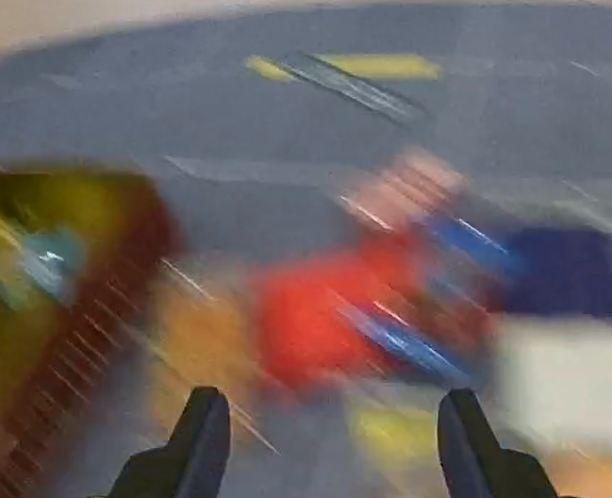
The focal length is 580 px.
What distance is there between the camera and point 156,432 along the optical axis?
233 millimetres

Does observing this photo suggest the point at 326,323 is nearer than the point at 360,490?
No

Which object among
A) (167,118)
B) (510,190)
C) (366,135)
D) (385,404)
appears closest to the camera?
(385,404)

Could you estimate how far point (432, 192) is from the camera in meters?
0.253

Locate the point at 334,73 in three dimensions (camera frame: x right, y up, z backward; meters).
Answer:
(0.020, 0.127, -0.406)

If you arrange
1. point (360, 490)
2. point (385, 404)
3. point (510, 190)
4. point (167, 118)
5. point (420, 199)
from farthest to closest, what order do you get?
1. point (167, 118)
2. point (510, 190)
3. point (420, 199)
4. point (385, 404)
5. point (360, 490)

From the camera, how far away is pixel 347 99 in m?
0.377

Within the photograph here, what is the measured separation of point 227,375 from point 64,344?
0.072 m

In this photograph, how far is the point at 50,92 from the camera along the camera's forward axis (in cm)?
53.3

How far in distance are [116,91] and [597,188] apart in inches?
15.66

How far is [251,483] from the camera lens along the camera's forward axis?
0.207m

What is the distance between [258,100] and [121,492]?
354 mm

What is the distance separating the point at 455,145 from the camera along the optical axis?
1.038ft

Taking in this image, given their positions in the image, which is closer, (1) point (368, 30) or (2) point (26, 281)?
(2) point (26, 281)

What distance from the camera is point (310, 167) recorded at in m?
0.334

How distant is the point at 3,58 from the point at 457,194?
0.669 m

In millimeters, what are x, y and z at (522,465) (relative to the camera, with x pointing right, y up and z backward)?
(34, -35, -84)

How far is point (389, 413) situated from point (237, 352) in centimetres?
7.0

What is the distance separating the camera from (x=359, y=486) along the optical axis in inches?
7.70

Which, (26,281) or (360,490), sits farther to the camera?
(26,281)

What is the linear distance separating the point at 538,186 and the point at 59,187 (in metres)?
0.271

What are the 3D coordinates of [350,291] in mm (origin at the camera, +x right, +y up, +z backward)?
(19, -18, -243)

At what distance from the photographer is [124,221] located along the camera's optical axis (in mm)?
260
